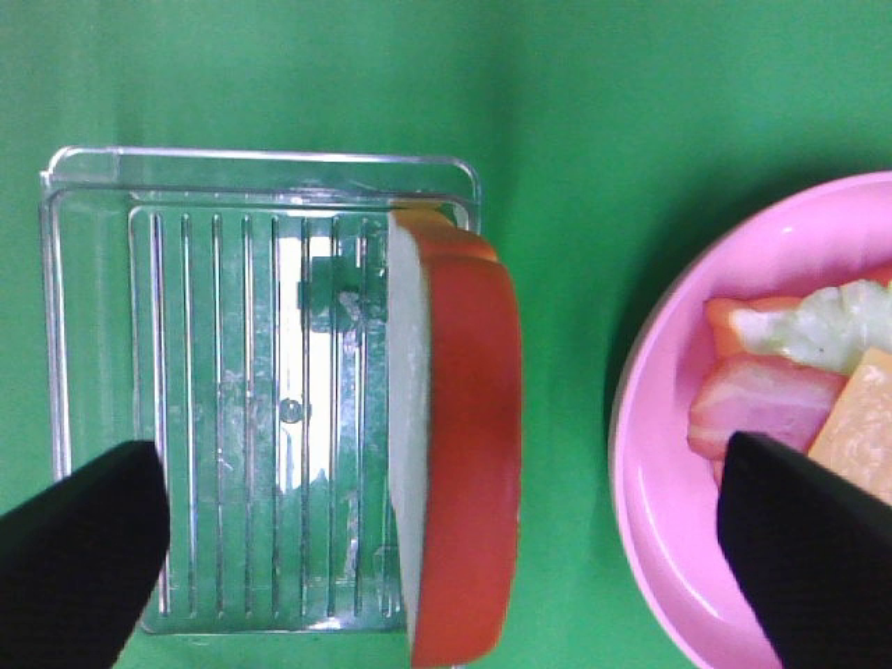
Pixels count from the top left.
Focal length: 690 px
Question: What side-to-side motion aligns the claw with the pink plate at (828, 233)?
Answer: right 0.150 m

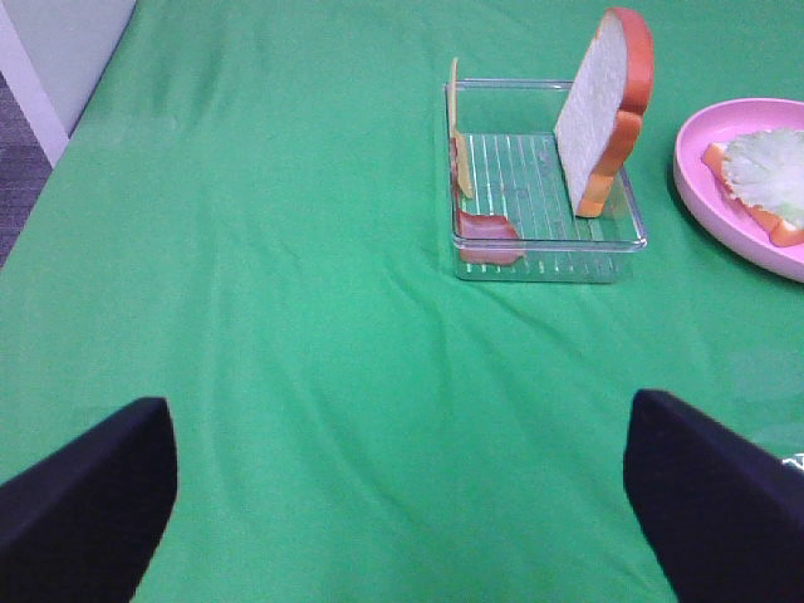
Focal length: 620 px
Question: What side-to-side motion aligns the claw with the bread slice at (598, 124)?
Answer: right 0.153 m

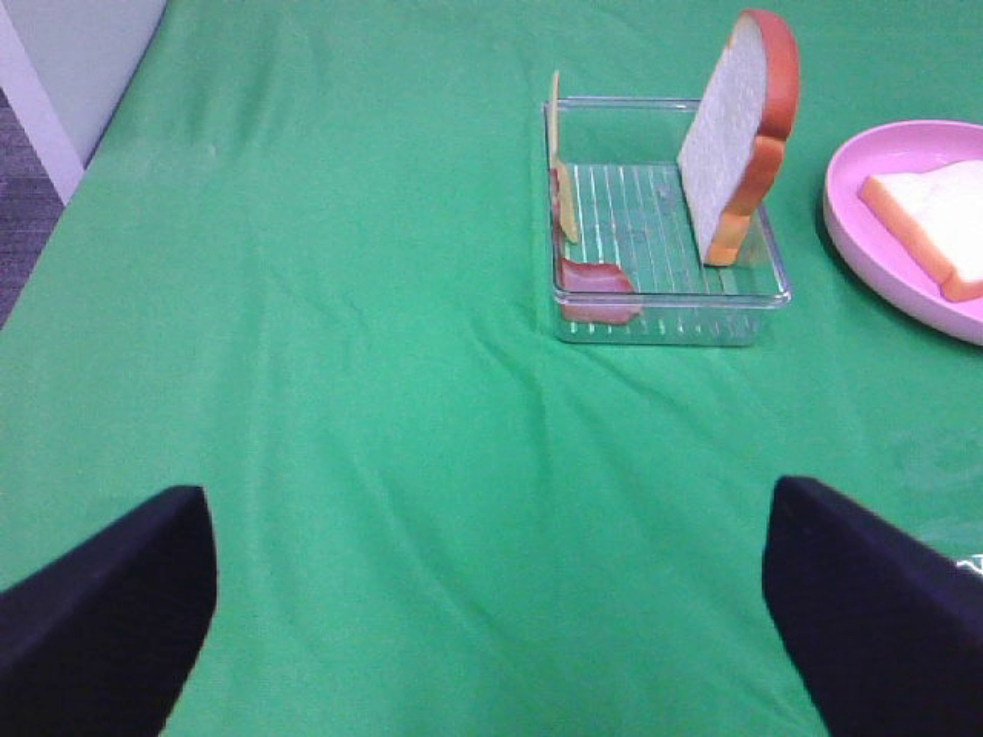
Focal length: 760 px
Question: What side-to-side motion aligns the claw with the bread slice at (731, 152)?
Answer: right 0.153 m

